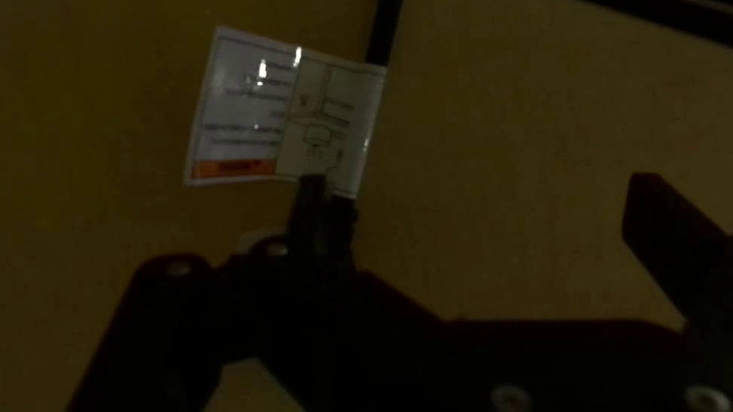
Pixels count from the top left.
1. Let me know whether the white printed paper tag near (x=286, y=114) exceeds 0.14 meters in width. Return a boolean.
False
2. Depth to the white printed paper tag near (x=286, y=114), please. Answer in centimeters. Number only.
18.5
